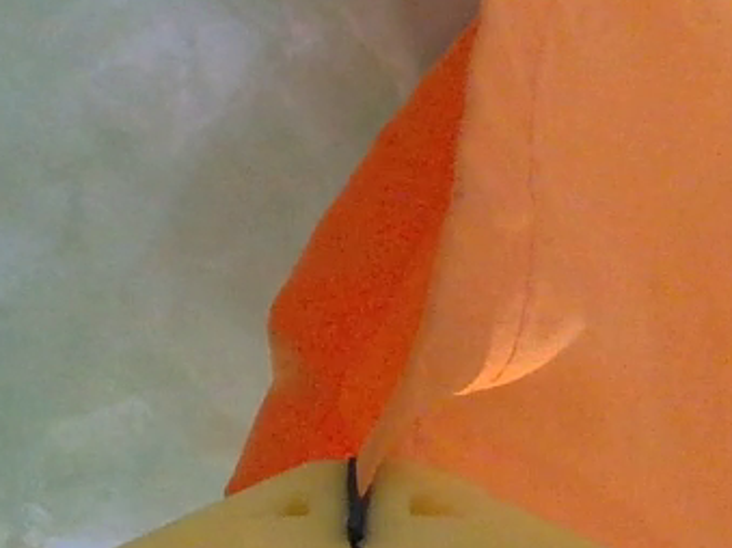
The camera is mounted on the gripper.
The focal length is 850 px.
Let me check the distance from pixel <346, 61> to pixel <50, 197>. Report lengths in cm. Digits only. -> 6.6
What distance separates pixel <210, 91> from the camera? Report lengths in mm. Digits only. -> 167
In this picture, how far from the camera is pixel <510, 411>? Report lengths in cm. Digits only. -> 18.2
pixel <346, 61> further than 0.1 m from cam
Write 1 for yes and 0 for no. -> 1
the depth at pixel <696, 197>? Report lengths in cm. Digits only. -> 19.8
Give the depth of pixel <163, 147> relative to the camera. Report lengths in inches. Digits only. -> 6.5
